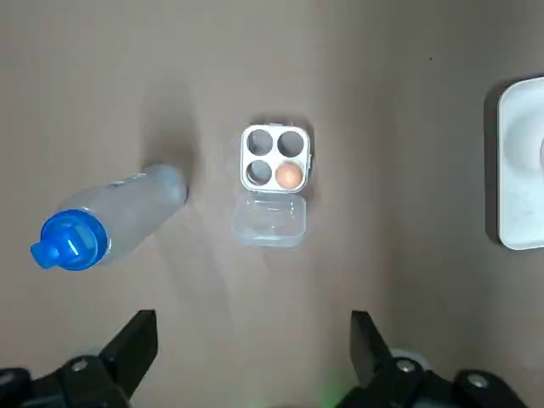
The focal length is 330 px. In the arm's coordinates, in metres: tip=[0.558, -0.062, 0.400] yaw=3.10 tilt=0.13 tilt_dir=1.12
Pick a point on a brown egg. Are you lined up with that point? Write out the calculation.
Brown egg: pixel (287, 173)
Spot straight below the gripper: (283, 185)
Offset right in the image ~ 0.006 m
Offset up in the image ~ 0.017 m
Image right, in the arm's axes = (cos(yaw), sin(yaw)) = (cos(3.10), sin(3.10)) = (-0.999, 0.042)
Image up, in the arm's axes = (-sin(yaw), cos(yaw)) = (-0.042, -0.999)
Move = offset right * image right + offset up * image up = 0.006 * (-0.999, 0.042) + 0.017 * (-0.042, -0.999) = (-0.007, -0.017) m
New position = tip + move = (0.558, -0.062) + (-0.007, -0.017) = (0.551, -0.079) m
Length of the move = sqrt((-0.007)**2 + (-0.017)**2) = 0.018 m
Lined up (within 0.02 m)? 0.018 < 0.02, so yes
